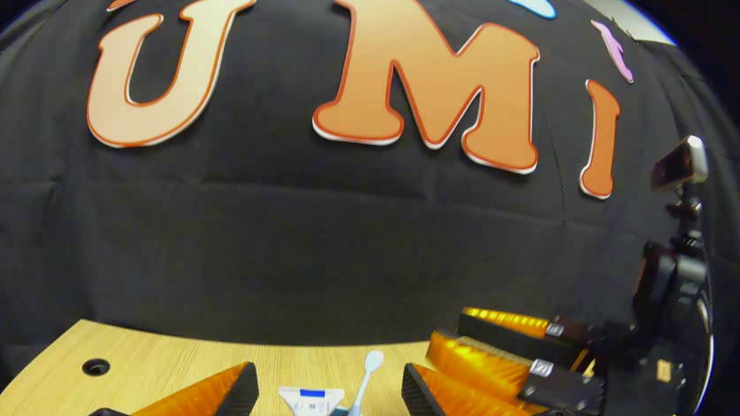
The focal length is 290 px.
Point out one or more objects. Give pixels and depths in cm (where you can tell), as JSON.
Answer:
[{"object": "wooden counter", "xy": [138, 366], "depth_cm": 29.6}, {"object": "toothpaste", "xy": [312, 414]}]

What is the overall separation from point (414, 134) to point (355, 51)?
0.177 meters

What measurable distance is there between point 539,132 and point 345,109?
0.366 m

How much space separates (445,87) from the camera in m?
0.407

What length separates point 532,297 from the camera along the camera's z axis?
1.880ft

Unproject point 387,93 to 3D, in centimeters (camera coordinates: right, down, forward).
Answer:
(3.2, -19.7, 40.0)

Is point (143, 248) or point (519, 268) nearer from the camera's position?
point (143, 248)

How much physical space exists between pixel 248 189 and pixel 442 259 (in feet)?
1.134

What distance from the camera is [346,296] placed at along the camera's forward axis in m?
0.463

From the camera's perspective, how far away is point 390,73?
395 millimetres

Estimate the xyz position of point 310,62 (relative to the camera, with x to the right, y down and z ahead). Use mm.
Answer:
(-79, -256, 376)

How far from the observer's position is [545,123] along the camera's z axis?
1.503 ft

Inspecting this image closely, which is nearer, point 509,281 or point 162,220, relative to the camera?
point 162,220

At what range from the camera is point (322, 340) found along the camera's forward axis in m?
0.479

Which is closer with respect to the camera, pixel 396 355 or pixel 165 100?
pixel 165 100

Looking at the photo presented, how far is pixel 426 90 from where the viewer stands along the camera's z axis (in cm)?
40.5

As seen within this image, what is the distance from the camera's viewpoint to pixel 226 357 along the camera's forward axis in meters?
0.403

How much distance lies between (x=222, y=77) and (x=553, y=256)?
0.755 metres
